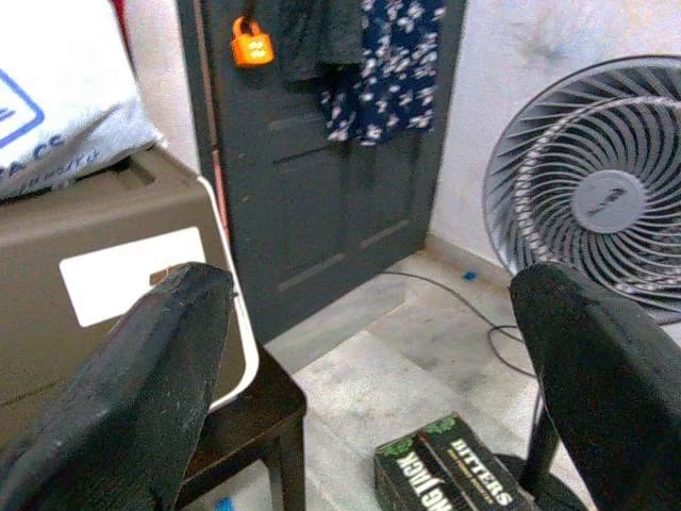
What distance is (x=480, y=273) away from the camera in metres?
1.362

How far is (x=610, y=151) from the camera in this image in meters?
0.408

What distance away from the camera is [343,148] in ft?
3.398

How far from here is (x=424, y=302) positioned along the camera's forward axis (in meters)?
1.259

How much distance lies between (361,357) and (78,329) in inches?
33.81

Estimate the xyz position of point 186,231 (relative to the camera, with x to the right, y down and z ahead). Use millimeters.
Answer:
(-116, -15, 321)

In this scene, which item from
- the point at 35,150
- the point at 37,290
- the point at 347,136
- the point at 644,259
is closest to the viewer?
the point at 37,290

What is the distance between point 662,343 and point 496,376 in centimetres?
108.0

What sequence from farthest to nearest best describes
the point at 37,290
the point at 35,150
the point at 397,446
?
the point at 397,446 > the point at 35,150 > the point at 37,290

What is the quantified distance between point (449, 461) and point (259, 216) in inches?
23.57

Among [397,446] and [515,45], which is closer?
[397,446]

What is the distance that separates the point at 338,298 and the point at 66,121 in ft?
3.143

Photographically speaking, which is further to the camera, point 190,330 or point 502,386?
point 502,386

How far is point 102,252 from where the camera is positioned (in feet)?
0.943

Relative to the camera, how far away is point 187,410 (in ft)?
0.250

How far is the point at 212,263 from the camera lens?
0.336 m

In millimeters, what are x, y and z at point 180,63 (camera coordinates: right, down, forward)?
(-275, -323, 728)

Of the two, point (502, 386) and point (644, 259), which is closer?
point (644, 259)

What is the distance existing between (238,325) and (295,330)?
803 mm

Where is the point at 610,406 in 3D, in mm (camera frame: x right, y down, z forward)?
(42, 24, 67)

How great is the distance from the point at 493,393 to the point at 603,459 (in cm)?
103.1

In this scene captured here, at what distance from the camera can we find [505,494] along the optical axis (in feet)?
2.192

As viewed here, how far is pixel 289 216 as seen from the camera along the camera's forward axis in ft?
3.242
